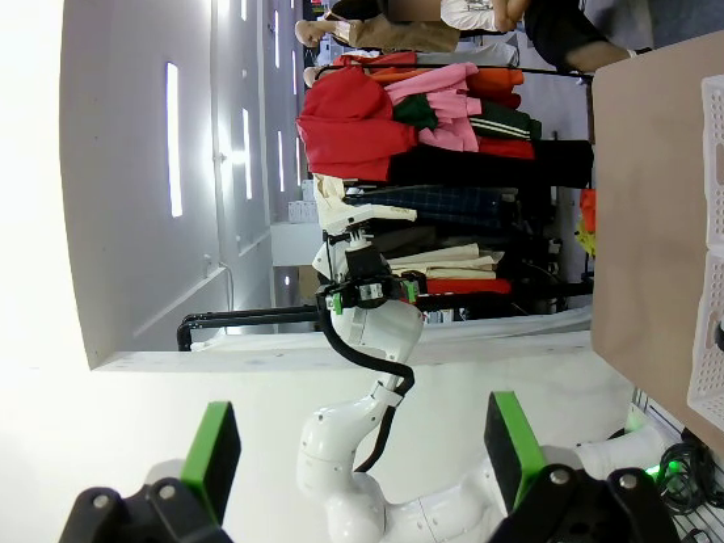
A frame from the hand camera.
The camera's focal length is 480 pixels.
(1) In terms of depth, which comes first from the camera: point [403, 123] or point [720, 404]? Reply in plain English.
Solution: Of point [403, 123] and point [720, 404], nearest the camera position is point [720, 404].
(2) Calculate the distance from point [349, 290] to point [403, 123]. Measure in m. Reply in plain English.
Solution: The distance of point [349, 290] from point [403, 123] is about 1.2 m.
(3) Length of the straight line joining point [260, 104] and point [720, 404]? Measure in m. Reply in plain English.
Solution: The straight-line distance between point [260, 104] and point [720, 404] is 5.1 m.
(4) Give me the depth of point [219, 15]. Measure in m. Reply in plain English.
Solution: Along the camera's viewing axis, point [219, 15] is 3.7 m out.
(5) From where this photo was taken, how far away is point [622, 74]? Measure in m. Reply in plain English.
Solution: The depth of point [622, 74] is 0.7 m.
